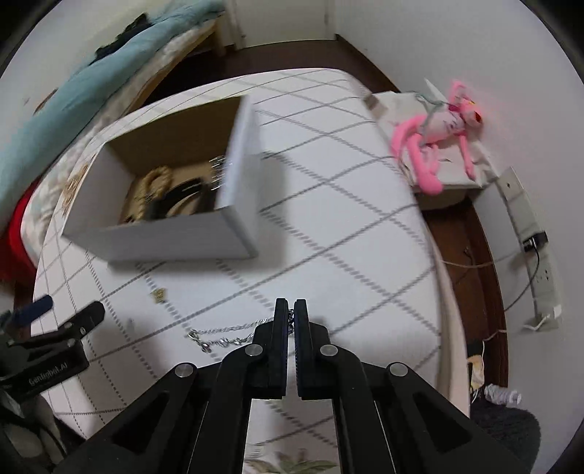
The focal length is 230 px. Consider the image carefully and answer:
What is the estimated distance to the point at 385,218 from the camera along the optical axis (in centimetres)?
17.7

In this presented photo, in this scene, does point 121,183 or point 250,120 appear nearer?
point 250,120

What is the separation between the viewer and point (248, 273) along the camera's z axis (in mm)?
170

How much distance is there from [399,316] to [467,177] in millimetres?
589

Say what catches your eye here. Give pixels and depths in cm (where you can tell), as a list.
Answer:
- silver chain [226,334]
- open box [164,236]: 13.4 cm
- white checked cloth [329,225]: 17.9 cm

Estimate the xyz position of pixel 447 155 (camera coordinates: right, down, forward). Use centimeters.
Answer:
(46.9, -27.6, 51.3)

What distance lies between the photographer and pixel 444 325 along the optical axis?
14.5 centimetres

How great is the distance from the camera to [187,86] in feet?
3.92

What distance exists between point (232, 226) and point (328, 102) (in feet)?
0.76

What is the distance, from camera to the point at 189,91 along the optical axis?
1.023 ft

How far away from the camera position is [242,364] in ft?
0.21

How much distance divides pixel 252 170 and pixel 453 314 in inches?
8.49

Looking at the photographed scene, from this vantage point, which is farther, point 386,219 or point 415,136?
point 415,136

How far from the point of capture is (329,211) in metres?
0.18

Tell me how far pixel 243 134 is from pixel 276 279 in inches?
4.14

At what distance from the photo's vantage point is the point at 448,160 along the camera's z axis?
506mm

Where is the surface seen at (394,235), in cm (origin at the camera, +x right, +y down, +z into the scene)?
(8.5, -1.0, 17.0)

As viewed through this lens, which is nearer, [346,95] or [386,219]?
[386,219]
